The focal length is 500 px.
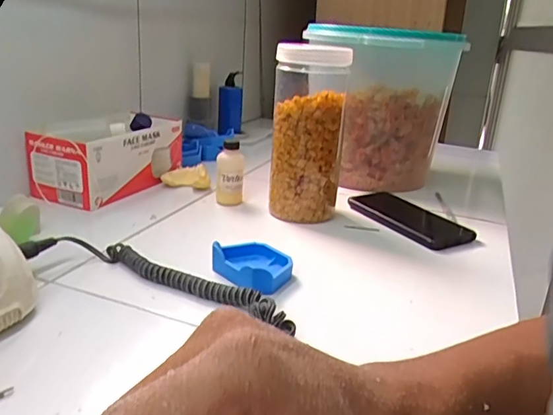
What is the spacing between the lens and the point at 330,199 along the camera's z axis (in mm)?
634

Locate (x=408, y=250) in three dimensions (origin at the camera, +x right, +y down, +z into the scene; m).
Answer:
(0.152, 0.049, 0.574)

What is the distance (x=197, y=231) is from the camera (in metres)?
0.67

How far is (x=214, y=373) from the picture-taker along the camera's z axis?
0.535ft

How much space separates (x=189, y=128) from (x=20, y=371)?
0.61 meters

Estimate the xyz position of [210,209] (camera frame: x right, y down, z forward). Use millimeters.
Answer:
(-89, 3, 672)

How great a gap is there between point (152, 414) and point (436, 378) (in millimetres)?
136

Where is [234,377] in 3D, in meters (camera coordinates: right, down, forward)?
(-0.014, 0.056, 0.163)

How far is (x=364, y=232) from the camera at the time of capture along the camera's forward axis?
61.1 cm

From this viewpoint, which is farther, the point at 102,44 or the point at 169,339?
the point at 102,44

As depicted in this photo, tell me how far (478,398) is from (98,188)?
502 mm

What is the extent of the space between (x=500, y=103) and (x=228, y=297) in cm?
241.9

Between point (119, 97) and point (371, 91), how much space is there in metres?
0.44

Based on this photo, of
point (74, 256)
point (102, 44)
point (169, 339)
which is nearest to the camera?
point (169, 339)

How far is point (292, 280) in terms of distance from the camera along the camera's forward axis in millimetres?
476

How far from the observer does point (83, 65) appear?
853 millimetres

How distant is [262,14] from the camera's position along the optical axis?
3.967ft

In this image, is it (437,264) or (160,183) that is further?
(160,183)

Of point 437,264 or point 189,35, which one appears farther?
point 189,35

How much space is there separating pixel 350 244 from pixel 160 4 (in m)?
0.70

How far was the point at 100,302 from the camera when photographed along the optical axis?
42.7cm

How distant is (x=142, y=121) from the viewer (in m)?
0.69

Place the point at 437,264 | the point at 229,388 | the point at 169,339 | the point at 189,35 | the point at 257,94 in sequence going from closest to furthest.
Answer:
the point at 229,388, the point at 169,339, the point at 437,264, the point at 189,35, the point at 257,94
